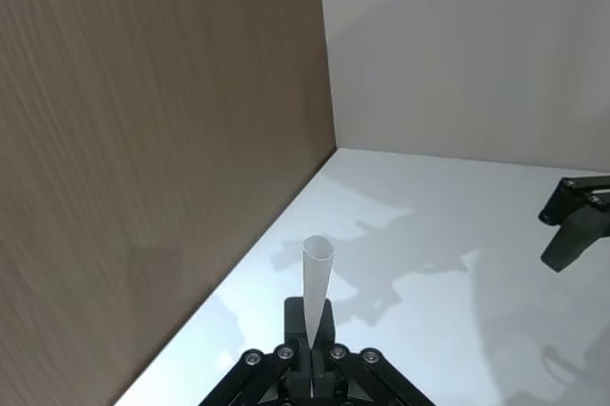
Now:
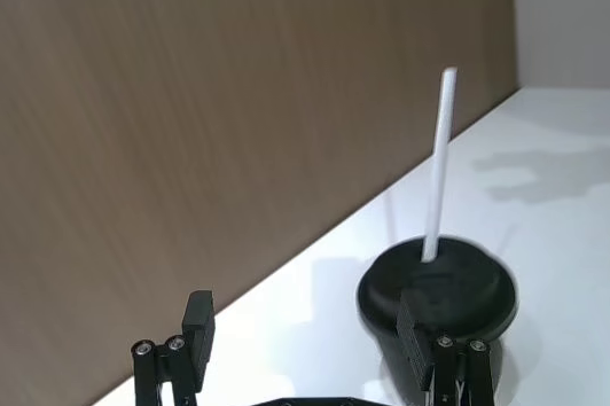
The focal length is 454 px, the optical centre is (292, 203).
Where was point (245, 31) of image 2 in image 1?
[88, 117]
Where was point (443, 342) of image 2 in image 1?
on the gripper
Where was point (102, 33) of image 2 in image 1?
out of view
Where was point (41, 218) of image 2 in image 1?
out of view
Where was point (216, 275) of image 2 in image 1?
[73, 397]
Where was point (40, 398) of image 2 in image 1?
out of view
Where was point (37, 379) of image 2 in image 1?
out of view
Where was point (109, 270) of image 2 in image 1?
out of view
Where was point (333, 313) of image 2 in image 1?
out of view
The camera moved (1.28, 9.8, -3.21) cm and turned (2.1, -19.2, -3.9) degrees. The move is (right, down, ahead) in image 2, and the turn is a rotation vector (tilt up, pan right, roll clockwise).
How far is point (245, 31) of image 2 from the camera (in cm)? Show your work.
In image 1: (88, 117)
Lens distortion: small
Corrected for the turn = (88, 117) rotated by (-2.1, 19.2, 3.9) degrees = (258, 133)
Shift in y = 133 - 31 = 102 px
Pixels from centre = 133 - 203 = -70 px
Depth = (focal length * move down - pixels from centre * move ahead) / shift = (454 * 9.8 - (-70) * (-3.21)) / 102 = (4449.2 - 224.7) / 102 = 4224.5 / 102 = 41.4 cm
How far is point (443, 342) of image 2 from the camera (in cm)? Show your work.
In image 1: it moves with the camera, so can't triangulate
Estimated depth: about 15.6 cm
